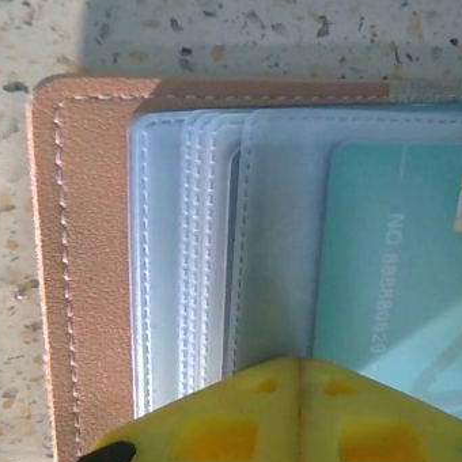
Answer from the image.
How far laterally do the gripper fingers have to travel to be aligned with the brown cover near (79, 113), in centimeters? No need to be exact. Estimate: 3 cm to the left.
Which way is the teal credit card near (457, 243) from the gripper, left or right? I'd say right.
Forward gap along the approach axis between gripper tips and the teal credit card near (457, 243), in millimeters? Approx. 13 mm.
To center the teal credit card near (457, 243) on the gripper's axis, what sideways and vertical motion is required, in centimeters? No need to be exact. You'd move 3 cm to the right and 2 cm up.
